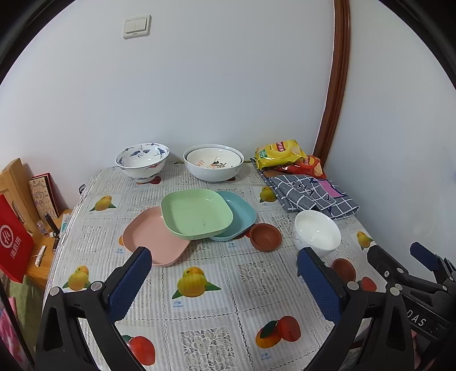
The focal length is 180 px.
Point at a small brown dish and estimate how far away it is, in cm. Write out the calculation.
Location: (265, 236)
Edges: (250, 239), (281, 234)
Size in the image = √((281 − 250)² + (239 − 234)²) = 31 px
True size ≈ 6.8 cm
Distance = focal length × true size / size in the image = 180 × 6.8 / 31 = 39.5 cm
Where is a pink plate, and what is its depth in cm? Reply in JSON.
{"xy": [148, 231], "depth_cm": 36.2}
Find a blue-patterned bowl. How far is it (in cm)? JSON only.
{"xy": [141, 161], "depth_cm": 55.9}
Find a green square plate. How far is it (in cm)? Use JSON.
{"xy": [193, 214], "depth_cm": 38.1}
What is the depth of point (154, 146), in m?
0.560
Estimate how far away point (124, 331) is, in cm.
18.9
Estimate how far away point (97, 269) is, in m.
0.266
